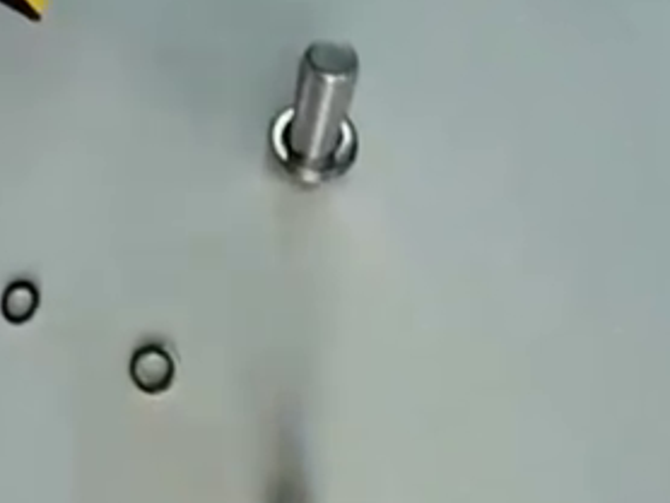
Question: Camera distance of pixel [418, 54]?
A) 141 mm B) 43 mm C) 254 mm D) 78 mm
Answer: C

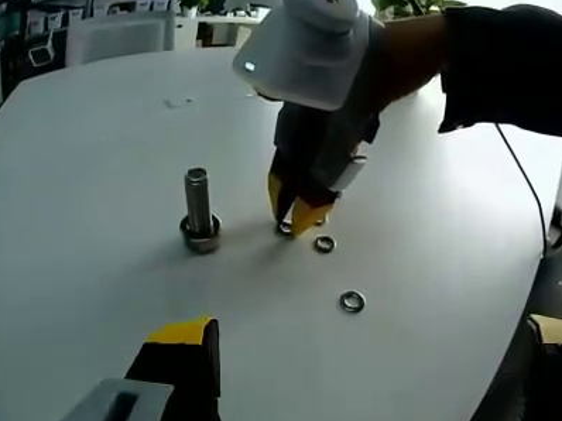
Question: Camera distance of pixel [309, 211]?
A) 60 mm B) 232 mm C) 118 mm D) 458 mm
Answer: B

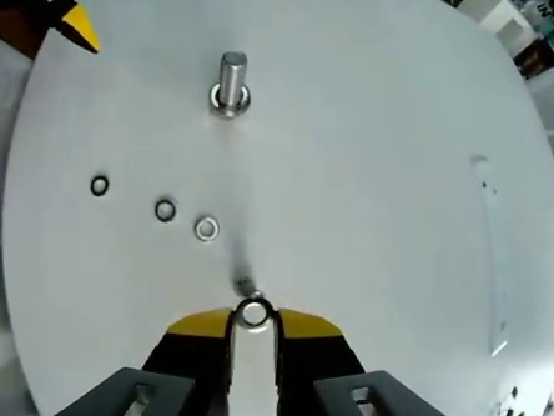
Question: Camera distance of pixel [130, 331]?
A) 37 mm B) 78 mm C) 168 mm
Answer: C

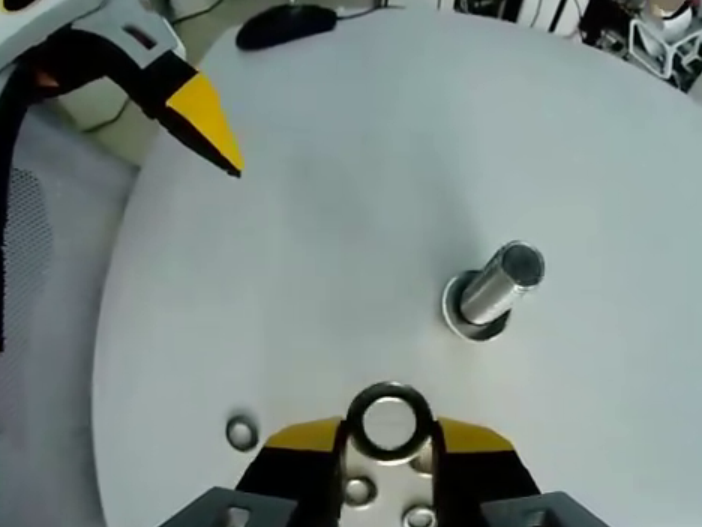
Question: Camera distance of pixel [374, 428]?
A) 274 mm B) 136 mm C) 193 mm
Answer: B

